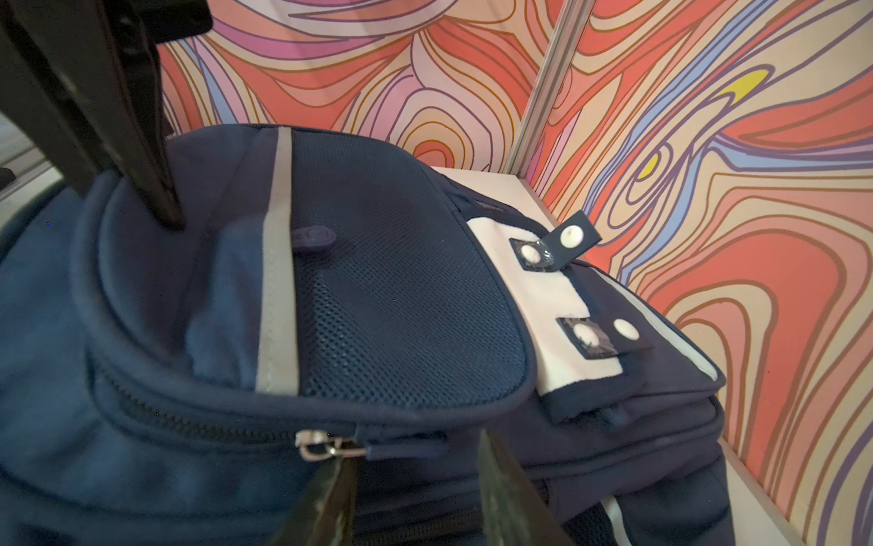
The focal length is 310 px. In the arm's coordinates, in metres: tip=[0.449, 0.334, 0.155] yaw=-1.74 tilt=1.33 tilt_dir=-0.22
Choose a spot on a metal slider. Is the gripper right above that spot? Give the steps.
Metal slider: at (316, 444)
Spot straight below the gripper: (416, 445)
Error right in the image ~ -0.030 m
Error up in the image ~ -0.005 m
Image right, in the arm's axes = (cos(yaw), sin(yaw)) = (cos(-1.74), sin(-1.74)) = (-0.168, -0.986)
Image up, in the arm's axes = (-sin(yaw), cos(yaw)) = (0.986, -0.168)
Move = error right * image right + error up * image up = -0.030 * (-0.168, -0.986) + (-0.005) * (0.986, -0.168) = (0.000, 0.030) m
New position = tip + move = (0.449, 0.334) + (0.000, 0.030) = (0.449, 0.364) m
Distance to move = sqrt(0.000**2 + 0.030**2) = 0.030 m
Lined up (within 0.02 m)? 0.030 >= 0.02, so no
